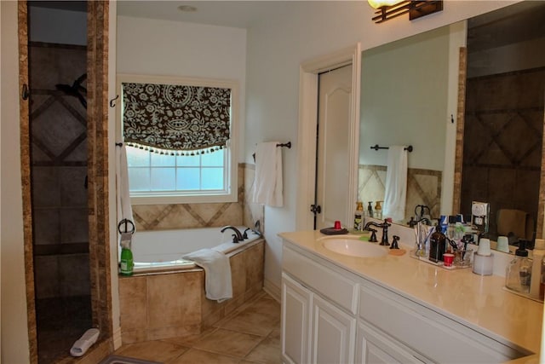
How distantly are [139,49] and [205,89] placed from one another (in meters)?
0.74

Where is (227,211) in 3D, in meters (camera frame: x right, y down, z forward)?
(-0.48, 0.32, 4.69)

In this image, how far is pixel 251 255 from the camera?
387 centimetres

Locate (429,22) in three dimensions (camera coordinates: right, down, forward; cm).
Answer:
(77, -78, 213)

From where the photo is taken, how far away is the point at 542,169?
1.63 metres

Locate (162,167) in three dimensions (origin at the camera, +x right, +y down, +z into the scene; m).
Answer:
(-1.14, -0.15, 4.54)

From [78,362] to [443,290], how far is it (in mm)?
2117

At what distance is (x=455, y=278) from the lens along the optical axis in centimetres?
175

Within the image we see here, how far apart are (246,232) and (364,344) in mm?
2480

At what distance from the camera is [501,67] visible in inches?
71.0

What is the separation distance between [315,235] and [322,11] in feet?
5.19

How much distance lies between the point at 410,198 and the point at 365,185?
14.4 inches

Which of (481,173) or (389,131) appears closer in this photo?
(481,173)

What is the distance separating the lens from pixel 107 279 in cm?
284

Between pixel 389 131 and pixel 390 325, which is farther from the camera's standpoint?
pixel 389 131

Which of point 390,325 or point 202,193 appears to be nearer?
point 390,325

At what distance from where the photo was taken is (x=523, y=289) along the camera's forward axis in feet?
5.22

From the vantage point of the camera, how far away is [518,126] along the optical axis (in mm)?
1729

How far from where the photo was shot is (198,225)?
4.59m

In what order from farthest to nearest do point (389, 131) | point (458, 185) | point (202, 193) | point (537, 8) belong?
1. point (202, 193)
2. point (389, 131)
3. point (458, 185)
4. point (537, 8)

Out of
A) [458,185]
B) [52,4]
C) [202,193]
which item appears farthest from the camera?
[202,193]

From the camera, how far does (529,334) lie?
1261mm

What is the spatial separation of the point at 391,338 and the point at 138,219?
10.7ft
